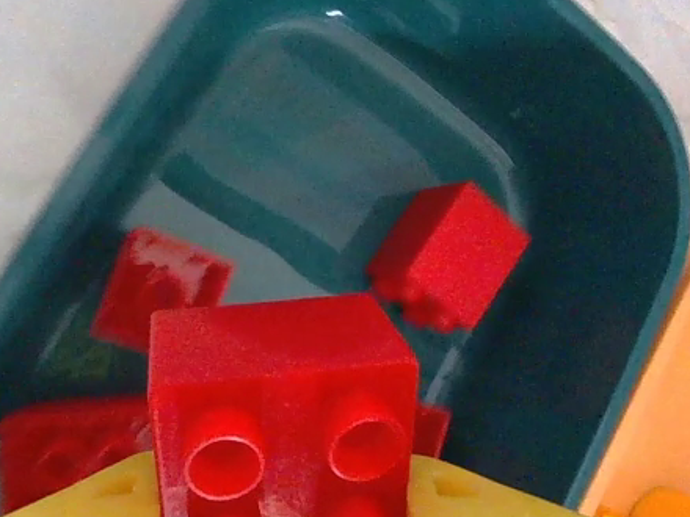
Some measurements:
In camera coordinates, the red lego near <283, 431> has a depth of seven centimetres.
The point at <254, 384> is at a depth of seven centimetres.
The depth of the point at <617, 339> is twenty centimetres.
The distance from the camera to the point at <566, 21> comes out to eighteen centimetres.
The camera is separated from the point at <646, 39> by twenty-nine centimetres.
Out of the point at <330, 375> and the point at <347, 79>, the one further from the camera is the point at <347, 79>.
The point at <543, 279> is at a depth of twenty-three centimetres.
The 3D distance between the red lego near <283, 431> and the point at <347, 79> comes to seventeen centimetres.
